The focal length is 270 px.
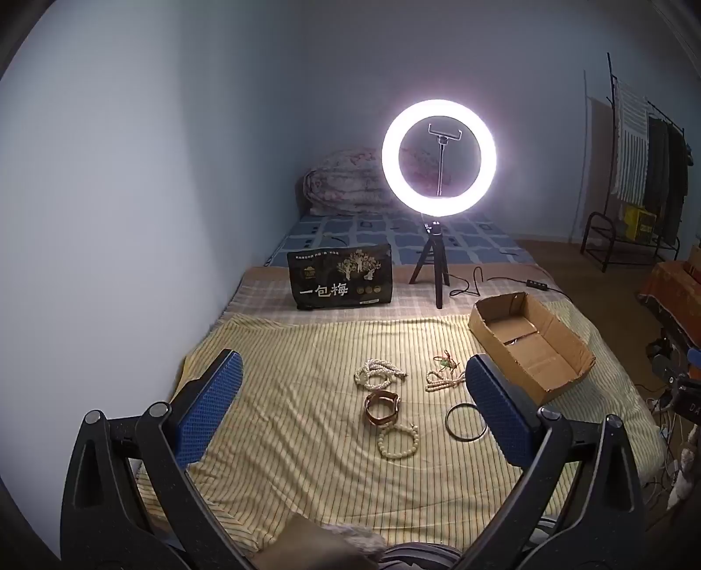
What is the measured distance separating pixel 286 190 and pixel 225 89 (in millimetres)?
619

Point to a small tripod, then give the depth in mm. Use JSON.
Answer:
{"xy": [437, 248], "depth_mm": 626}

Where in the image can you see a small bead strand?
(442, 380)

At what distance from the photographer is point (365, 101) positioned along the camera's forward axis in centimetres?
146.9

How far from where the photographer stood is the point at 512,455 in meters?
0.061

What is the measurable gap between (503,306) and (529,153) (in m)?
1.710

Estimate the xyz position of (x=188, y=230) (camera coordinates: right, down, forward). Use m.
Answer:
(-0.355, -0.101, 0.507)

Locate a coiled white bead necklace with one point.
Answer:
(377, 374)

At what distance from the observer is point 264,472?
0.979 ft

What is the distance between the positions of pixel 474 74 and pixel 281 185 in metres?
1.510

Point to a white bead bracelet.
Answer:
(397, 442)

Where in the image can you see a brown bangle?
[382, 408]

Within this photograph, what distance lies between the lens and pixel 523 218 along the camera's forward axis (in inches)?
71.16

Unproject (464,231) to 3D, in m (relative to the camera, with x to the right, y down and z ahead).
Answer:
(0.519, -0.207, 1.149)

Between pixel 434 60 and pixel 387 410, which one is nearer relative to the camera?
pixel 387 410

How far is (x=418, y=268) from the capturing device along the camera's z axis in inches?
27.91

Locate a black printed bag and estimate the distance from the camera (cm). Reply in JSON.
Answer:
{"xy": [340, 276], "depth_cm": 62.7}

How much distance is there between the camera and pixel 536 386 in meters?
0.326

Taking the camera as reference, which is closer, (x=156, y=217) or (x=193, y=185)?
(x=156, y=217)

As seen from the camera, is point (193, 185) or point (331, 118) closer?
point (193, 185)

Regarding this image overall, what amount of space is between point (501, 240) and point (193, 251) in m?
1.138

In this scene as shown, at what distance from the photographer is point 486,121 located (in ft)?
4.845

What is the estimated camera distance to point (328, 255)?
1.994 ft
